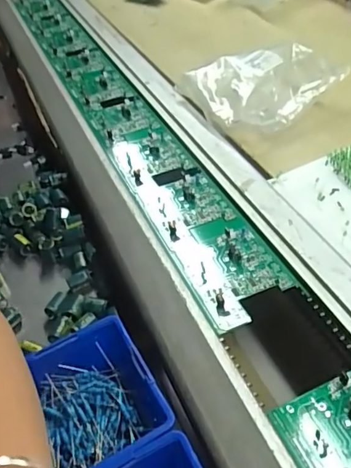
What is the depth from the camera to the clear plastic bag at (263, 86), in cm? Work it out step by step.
Opposite edges: (190, 99), (349, 69)
Real size parallel to the image plane ≈ 22.0 cm
Size in pixels = √((349 - 190)² + (99 - 69)²) = 162 px
Focal length ≈ 480 px
Depth = focal length · real size / size in pixels = 480 · 22.0 / 162 = 65.2 cm
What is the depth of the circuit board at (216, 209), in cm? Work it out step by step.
Opposite edges: (112, 149), (252, 320)
Real size parallel to the image plane ≈ 24.9 cm
Size in pixels = √((252 - 112)² + (320 - 149)²) = 221 px
Depth = focal length · real size / size in pixels = 480 · 24.9 / 221 = 54.1 cm
